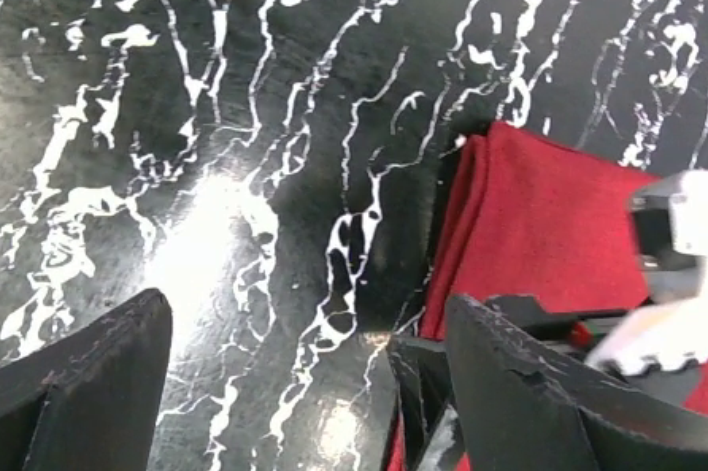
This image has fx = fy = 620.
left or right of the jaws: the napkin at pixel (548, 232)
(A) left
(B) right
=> (B) right
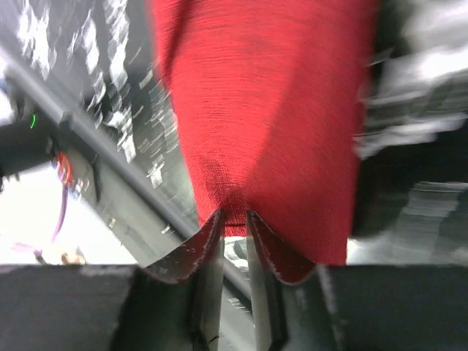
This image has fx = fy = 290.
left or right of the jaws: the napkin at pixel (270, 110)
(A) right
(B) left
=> (A) right
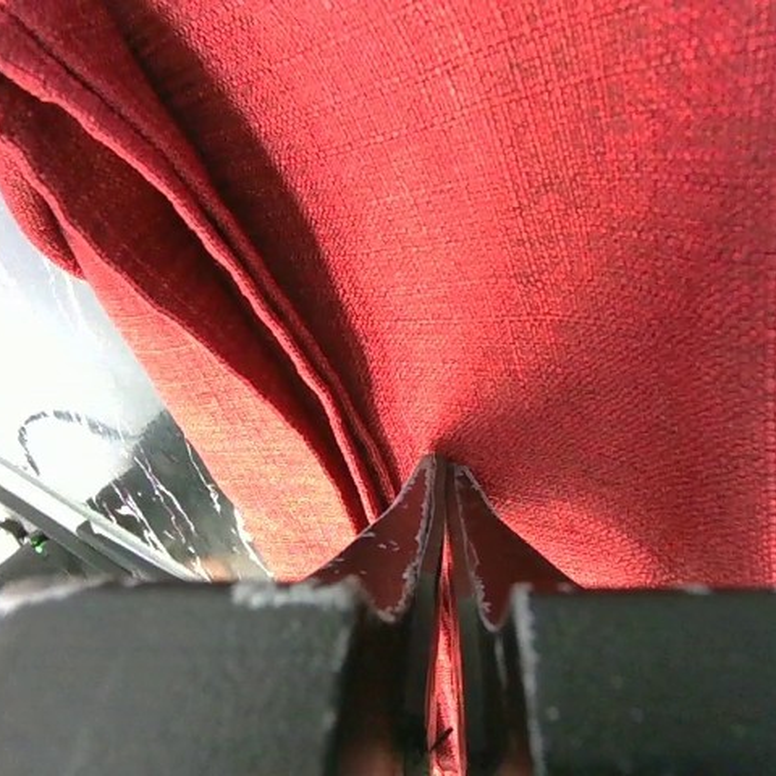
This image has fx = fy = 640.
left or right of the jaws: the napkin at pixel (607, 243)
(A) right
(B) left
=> (A) right
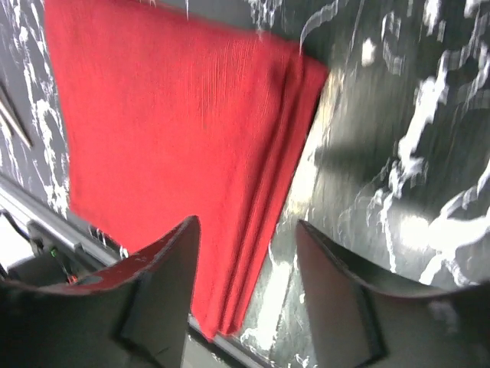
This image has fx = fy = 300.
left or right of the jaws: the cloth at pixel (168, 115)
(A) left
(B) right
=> (A) left
